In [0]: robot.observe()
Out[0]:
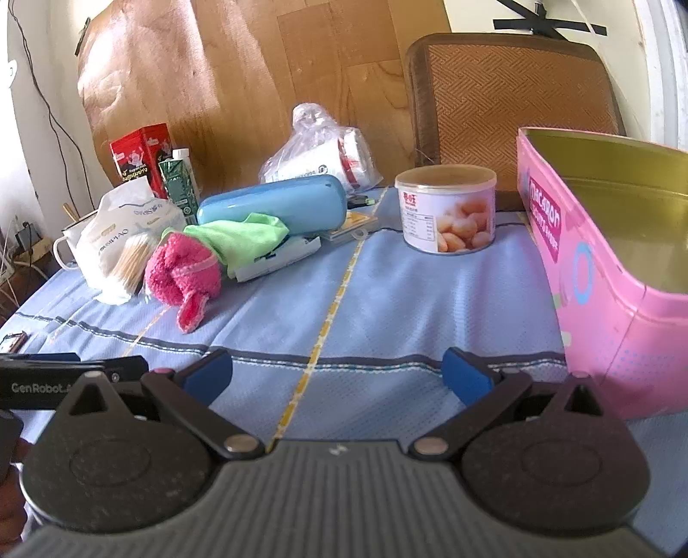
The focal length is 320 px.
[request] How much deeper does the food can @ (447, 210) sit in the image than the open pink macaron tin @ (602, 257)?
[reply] 12.2 cm
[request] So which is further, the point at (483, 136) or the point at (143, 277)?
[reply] the point at (483, 136)
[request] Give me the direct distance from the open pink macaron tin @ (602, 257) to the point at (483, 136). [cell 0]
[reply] 36.9 cm
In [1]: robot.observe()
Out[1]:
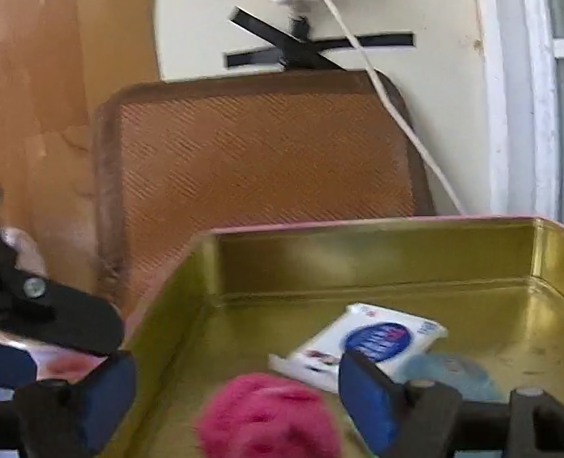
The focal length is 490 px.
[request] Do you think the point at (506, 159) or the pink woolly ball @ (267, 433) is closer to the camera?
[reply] the pink woolly ball @ (267, 433)
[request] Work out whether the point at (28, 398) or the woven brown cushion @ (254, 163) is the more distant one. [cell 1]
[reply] the woven brown cushion @ (254, 163)
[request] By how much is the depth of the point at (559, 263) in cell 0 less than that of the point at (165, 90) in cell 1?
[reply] 35.4 cm
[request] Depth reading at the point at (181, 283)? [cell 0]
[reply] 21.2 cm
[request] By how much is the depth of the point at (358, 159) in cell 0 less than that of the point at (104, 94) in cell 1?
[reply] 12.1 cm
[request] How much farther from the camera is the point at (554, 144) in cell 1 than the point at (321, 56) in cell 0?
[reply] 11.1 cm
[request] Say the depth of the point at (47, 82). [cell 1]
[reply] 49.3 cm
